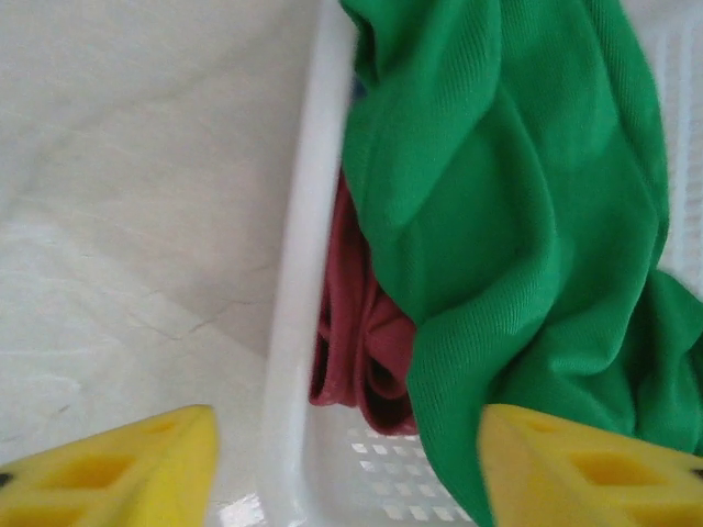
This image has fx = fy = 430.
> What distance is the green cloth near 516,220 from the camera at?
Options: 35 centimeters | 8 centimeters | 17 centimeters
17 centimeters
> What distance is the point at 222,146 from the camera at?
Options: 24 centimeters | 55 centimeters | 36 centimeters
24 centimeters
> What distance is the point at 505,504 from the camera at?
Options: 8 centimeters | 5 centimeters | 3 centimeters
8 centimeters
